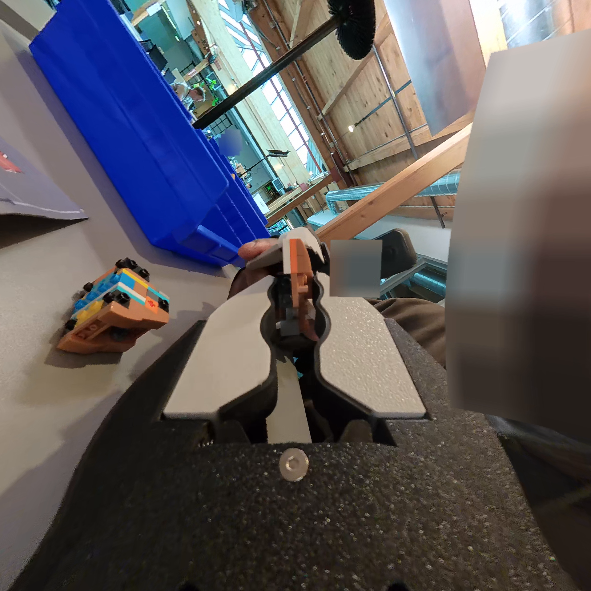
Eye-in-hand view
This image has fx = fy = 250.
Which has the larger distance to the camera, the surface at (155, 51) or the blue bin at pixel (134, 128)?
the surface at (155, 51)
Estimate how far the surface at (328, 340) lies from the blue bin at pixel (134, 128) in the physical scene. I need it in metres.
0.305 metres
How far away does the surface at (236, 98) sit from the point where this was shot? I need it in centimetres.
133.2 centimetres
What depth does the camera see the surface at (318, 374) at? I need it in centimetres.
7.3 centimetres
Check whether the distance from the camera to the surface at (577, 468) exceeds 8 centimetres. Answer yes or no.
yes
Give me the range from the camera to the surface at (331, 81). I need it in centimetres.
482.0 centimetres
